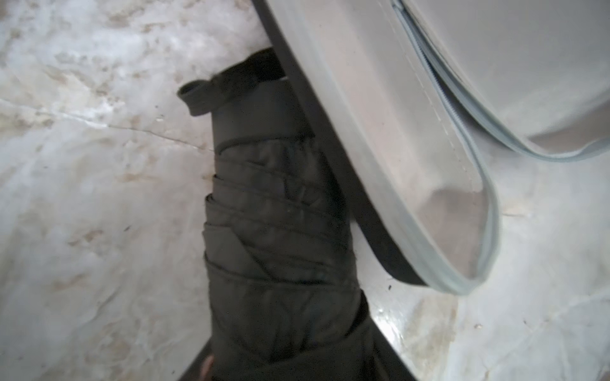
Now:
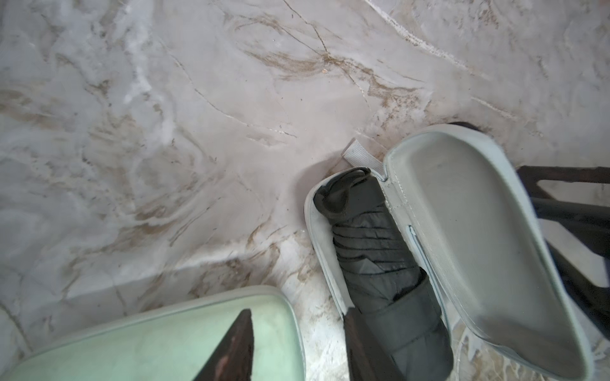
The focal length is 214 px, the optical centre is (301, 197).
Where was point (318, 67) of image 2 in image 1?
out of view
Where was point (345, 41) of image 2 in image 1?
out of view
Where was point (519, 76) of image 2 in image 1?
out of view
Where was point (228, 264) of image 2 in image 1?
out of view
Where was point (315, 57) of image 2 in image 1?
out of view
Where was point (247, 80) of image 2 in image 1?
out of view
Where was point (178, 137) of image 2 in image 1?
out of view
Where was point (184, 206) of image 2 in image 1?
out of view
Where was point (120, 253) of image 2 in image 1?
out of view
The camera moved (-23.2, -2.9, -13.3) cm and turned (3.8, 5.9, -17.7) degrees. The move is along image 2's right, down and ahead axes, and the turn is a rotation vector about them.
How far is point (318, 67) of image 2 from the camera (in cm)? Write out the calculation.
Same point in image 1: out of view, so can't triangulate
Estimated depth ≈ 22.4 cm
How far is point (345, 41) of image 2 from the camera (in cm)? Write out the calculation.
Same point in image 1: out of view, so can't triangulate
Estimated depth ≈ 23.4 cm
